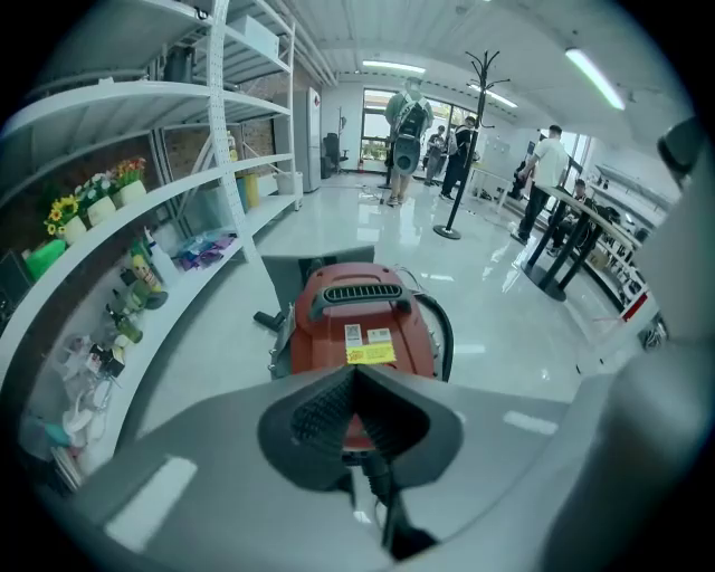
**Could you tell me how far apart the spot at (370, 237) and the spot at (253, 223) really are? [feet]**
2.9 feet.

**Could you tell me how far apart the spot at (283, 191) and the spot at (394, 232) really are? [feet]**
4.2 feet.

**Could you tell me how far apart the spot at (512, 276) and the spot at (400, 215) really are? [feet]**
4.2 feet.

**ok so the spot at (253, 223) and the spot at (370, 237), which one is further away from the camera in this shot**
The spot at (370, 237).

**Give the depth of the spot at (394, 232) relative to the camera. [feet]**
4.7 feet.

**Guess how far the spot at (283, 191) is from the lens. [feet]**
5.2 feet.

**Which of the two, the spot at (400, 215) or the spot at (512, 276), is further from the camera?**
The spot at (400, 215).

